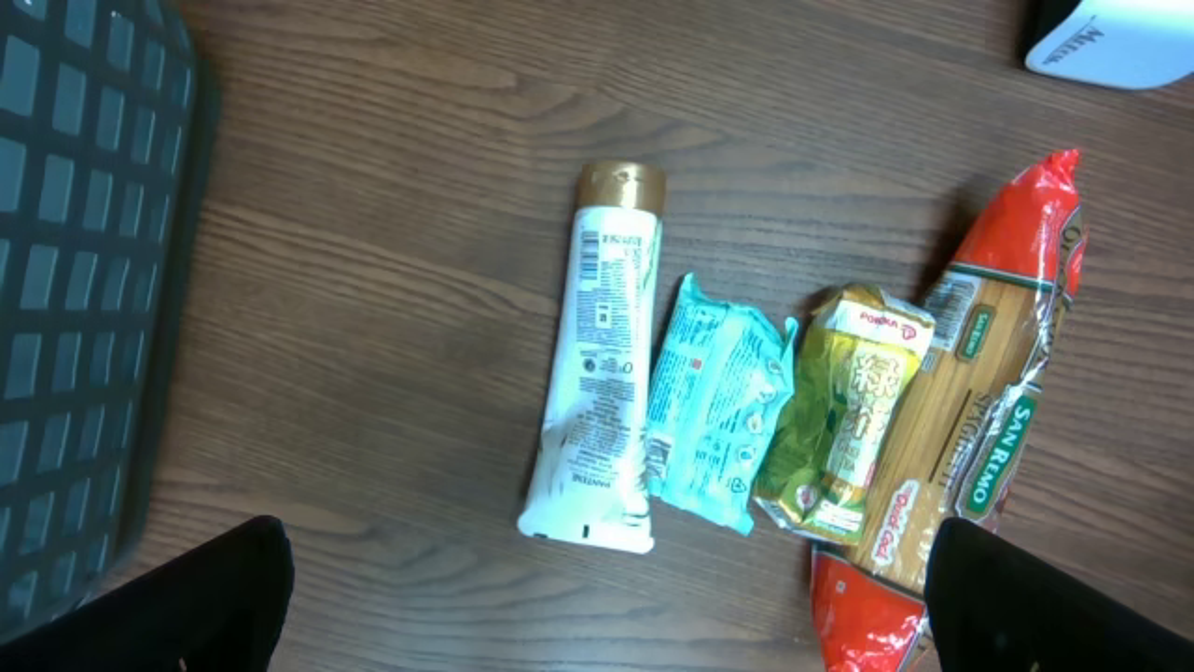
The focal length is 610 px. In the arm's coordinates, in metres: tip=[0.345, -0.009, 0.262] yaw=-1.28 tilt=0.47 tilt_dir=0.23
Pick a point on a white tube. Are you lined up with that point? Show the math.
White tube: at (586, 497)
Spot straight below the gripper: (584, 405)
Gap right in the picture ≈ 0.002 m
Gap up in the picture ≈ -0.051 m
Picture right, in the arm's axes = (cos(yaw), sin(yaw)) = (cos(-1.28), sin(-1.28)) = (0.287, -0.958)
Picture up, in the arm's axes = (-sin(yaw), cos(yaw)) = (0.958, 0.287)
Move = gap right × picture right + gap up × picture up = 0.002 × (0.287, -0.958) + (-0.051) × (0.958, 0.287) = (-0.048, -0.017) m
New position = tip + move = (0.345, -0.009) + (-0.048, -0.017) = (0.297, -0.026) m
Distance to move = √((-0.048)² + (-0.017)²) = 0.051 m
Lined up (within 0.02 m)? 0.051 ≥ 0.02, so no
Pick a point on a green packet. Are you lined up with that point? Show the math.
Green packet: at (722, 385)
Spot straight below the gripper: (584, 405)
Gap right in the picture ≈ 0.077 m
Gap up in the picture ≈ 0.011 m
Picture right, in the arm's axes = (cos(yaw), sin(yaw)) = (cos(-1.28), sin(-1.28)) = (0.287, -0.958)
Picture up, in the arm's axes = (-sin(yaw), cos(yaw)) = (0.958, 0.287)
Move = gap right × picture right + gap up × picture up = 0.077 × (0.287, -0.958) + 0.011 × (0.958, 0.287) = (0.033, -0.071) m
New position = tip + move = (0.345, -0.009) + (0.033, -0.071) = (0.378, -0.080) m
Distance to move = √(0.033² + (-0.071)²) = 0.078 m
Lined up (within 0.02 m)? 0.078 ≥ 0.02, so no
